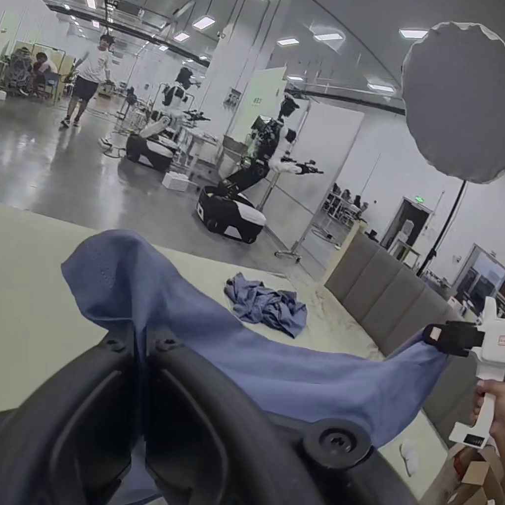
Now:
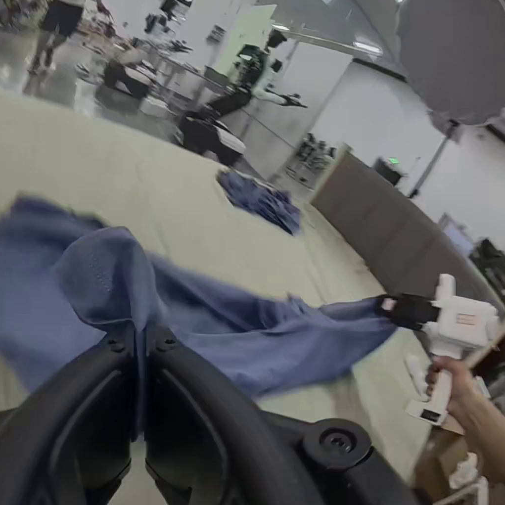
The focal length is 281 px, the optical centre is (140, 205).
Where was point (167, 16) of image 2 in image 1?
[184, 85]
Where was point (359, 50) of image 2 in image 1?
[373, 93]
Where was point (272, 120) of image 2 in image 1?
[292, 188]
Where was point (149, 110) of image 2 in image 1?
[171, 184]
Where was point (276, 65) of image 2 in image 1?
[290, 135]
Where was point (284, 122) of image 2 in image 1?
[303, 189]
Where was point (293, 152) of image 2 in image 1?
[316, 212]
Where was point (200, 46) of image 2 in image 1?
[218, 111]
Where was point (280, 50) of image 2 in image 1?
[293, 118]
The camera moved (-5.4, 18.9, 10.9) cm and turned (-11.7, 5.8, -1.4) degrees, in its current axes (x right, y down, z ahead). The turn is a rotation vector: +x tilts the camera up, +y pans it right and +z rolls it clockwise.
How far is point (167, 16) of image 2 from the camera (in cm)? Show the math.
In image 1: (184, 85)
Lens distortion: too large to triangulate
Depth ≈ 334.0 cm
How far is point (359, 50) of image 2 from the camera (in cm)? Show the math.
In image 1: (373, 93)
Lens distortion: too large to triangulate
Depth ≈ 589.7 cm
